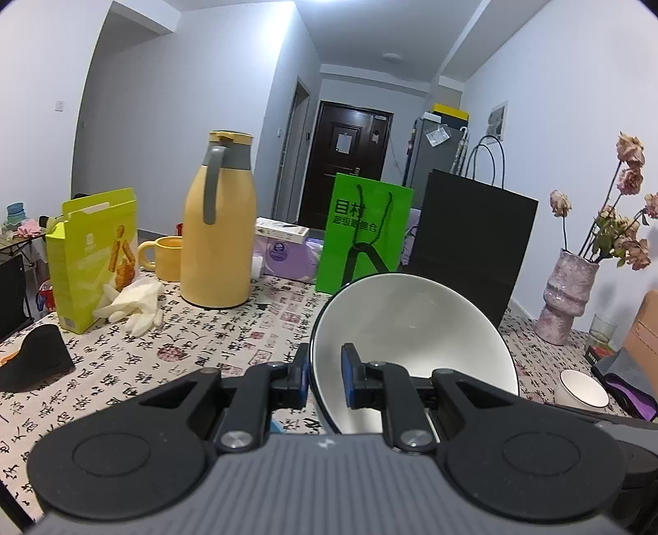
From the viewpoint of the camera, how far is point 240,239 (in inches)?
21.38

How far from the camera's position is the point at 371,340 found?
0.596 feet

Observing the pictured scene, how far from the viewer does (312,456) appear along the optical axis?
2.13 inches

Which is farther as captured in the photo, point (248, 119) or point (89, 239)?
point (248, 119)

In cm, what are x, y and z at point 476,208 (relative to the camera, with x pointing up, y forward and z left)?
(14.6, 62.1, -33.4)

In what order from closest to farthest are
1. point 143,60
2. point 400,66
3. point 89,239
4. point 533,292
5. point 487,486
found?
point 487,486 → point 89,239 → point 533,292 → point 143,60 → point 400,66

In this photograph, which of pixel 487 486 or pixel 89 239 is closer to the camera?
pixel 487 486

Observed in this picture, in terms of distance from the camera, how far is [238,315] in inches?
21.70

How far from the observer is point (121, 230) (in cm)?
46.6

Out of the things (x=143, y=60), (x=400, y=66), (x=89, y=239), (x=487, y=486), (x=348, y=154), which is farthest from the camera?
(x=348, y=154)

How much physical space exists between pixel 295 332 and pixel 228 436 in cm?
48.8

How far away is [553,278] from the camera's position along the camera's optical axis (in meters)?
0.675

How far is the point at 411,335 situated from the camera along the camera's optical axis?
189mm

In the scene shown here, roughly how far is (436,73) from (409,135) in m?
1.278

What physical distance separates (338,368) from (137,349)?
379mm

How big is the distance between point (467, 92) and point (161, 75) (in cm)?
366.0

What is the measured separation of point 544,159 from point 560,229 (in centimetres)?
49.6

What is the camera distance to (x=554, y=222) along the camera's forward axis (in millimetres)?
1246

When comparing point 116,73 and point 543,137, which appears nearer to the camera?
point 543,137

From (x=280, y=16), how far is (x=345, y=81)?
2367 millimetres

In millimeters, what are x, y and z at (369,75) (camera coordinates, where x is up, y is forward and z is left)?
(3196, 4177, -677)

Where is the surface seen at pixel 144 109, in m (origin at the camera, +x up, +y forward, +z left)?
(1.897, 2.700, 2.112)

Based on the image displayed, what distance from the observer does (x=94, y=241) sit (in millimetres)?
386
